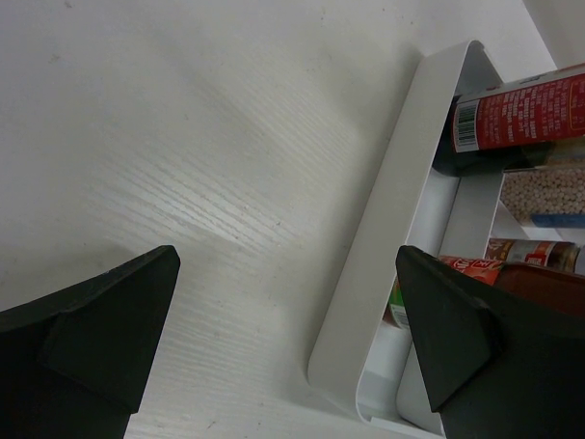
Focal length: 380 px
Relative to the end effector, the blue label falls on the right.
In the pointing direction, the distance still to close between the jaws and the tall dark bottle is 10.3cm.
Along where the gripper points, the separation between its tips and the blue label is 10.7cm.
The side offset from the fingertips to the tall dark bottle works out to 15.6cm right.
